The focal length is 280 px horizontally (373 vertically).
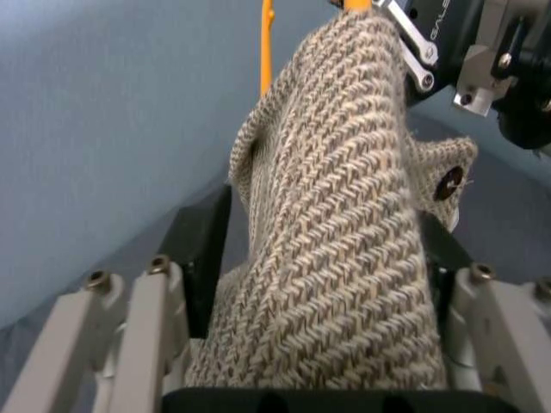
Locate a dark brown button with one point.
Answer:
[448,183]

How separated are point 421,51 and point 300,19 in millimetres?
605

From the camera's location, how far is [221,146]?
724mm

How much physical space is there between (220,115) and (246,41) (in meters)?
0.143

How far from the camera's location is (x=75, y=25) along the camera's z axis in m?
0.450

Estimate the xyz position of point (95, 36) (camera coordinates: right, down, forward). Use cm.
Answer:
(-30.3, -21.8, 47.0)

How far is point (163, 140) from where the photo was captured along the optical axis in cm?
61.6

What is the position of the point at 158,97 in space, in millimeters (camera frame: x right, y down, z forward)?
(-236, -170, 575)

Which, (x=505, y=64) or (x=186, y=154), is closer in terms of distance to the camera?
(x=505, y=64)

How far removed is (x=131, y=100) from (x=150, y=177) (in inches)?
5.41

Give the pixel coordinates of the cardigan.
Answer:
(344, 240)

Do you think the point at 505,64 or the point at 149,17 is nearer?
the point at 505,64

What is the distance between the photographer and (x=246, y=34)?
64.4cm

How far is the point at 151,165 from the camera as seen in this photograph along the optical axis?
0.620 m

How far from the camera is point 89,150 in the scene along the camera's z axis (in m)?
0.529

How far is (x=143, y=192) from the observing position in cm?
63.2

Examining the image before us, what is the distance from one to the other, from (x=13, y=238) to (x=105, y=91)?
0.260 m

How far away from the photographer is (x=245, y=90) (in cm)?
70.6

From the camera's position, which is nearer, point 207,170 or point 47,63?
point 47,63
